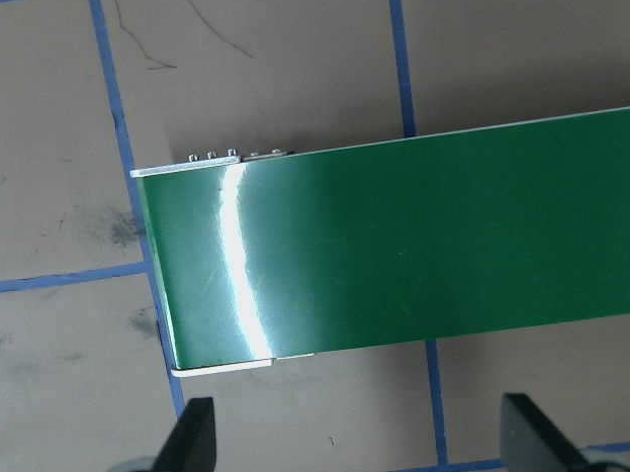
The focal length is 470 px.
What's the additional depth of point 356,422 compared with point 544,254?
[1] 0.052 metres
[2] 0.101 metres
2

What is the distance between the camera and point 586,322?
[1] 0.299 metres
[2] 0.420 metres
2

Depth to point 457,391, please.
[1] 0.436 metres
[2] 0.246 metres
1

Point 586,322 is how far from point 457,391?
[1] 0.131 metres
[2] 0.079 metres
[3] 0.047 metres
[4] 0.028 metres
1

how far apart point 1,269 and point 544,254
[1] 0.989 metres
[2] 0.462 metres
2

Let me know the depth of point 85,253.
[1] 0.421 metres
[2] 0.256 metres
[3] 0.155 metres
1

